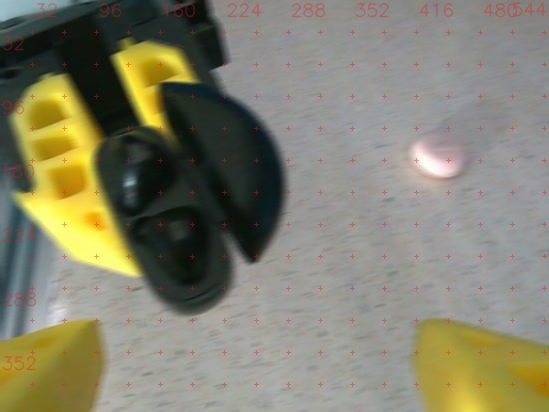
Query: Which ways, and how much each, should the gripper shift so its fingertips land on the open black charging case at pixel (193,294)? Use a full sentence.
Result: For the jaws to reach the open black charging case at pixel (193,294), they need to travel 1.4 cm left, 1.0 cm up and 0.3 cm forward.
